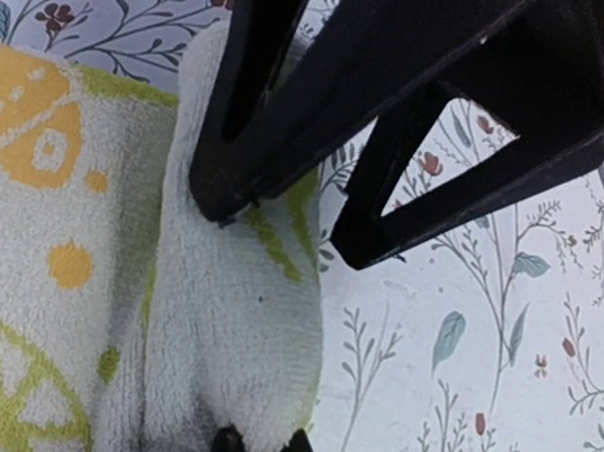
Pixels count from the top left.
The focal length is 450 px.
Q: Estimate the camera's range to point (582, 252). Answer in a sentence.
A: I'd estimate 0.212 meters.
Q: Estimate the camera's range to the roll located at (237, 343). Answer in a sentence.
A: I'd estimate 0.084 meters.
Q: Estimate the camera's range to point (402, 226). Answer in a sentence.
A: I'd estimate 0.115 meters.
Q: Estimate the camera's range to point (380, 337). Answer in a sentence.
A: I'd estimate 0.143 meters.
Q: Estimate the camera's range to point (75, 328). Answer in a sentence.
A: I'd estimate 0.094 meters.
